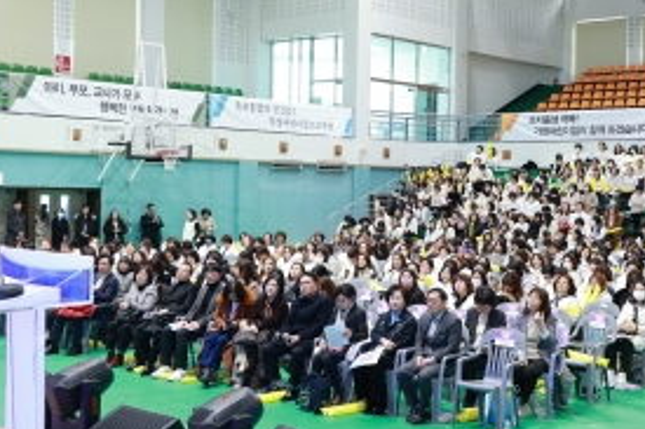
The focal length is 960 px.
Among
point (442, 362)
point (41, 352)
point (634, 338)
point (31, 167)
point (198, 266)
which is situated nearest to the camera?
point (41, 352)

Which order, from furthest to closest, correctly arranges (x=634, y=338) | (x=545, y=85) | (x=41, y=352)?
(x=545, y=85) > (x=634, y=338) > (x=41, y=352)

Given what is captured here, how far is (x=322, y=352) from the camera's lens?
364 inches

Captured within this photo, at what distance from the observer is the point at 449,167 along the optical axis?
25.0 metres

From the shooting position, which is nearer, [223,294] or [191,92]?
[223,294]

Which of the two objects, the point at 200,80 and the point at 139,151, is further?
the point at 200,80

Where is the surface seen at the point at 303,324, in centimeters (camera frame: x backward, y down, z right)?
(-987, 113, -19)

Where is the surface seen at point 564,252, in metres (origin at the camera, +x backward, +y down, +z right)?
(-15.75, 0.61, 3.97)

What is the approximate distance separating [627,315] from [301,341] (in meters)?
3.68

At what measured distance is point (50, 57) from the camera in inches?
919

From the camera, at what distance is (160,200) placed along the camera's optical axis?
72.1ft

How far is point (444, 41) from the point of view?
27.0 m

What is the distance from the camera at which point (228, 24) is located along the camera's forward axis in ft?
88.7

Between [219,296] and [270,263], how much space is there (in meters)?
3.49

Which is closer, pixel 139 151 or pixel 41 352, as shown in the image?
pixel 41 352

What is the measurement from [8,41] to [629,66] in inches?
683

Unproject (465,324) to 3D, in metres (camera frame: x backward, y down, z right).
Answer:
(-9.51, 1.09, 1.42)

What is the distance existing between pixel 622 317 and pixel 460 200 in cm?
1185

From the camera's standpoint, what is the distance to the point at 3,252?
5072mm

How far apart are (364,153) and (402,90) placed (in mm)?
2604

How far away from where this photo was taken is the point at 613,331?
9.96 m

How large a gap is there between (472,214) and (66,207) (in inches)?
344

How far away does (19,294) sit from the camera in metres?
4.61
